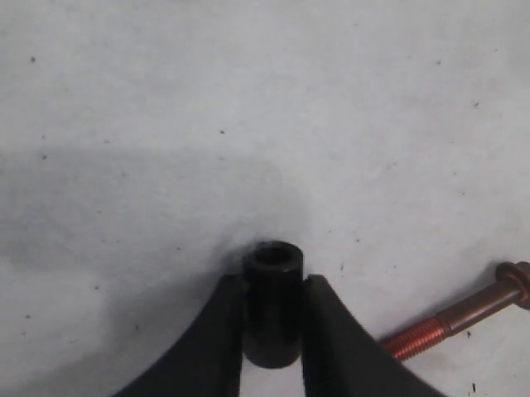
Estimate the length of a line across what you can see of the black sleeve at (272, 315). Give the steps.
True size ≈ 3.5 cm
Edges: (272, 241), (272, 368)
Size in pixels = 368 − 241 = 127 px
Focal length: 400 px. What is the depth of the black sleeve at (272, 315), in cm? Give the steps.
Distance from the camera = focal length × true size ÷ size in pixels = 400 × 3.5 ÷ 127 = 11.0 cm
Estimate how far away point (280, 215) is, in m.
0.121
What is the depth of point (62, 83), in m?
0.090
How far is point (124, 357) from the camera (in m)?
0.119
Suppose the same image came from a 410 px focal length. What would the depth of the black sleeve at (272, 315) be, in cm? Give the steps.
Distance from the camera = focal length × true size ÷ size in pixels = 410 × 3.5 ÷ 127 = 11.3 cm
